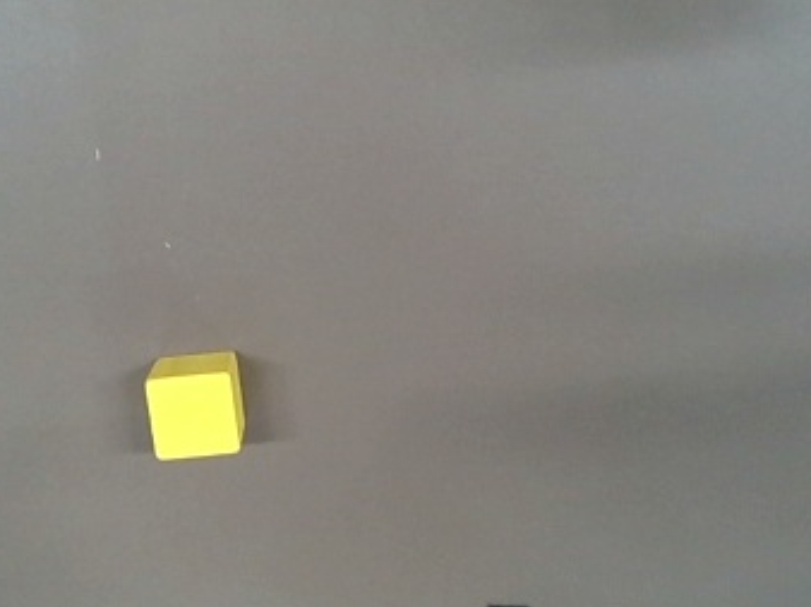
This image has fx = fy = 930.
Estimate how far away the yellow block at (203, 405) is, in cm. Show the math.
Physical size: about 5.2 cm
Edges: (150, 411), (241, 401)
Size in the image = sqrt((241 - 150)^2 + (411 - 401)^2) = 92 px
Distance from the camera = focal length * physical size / size in the image = 930 * 5.2 / 92 = 52.6 cm
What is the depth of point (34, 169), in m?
0.56
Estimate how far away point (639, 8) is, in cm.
52.8
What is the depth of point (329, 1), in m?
0.53
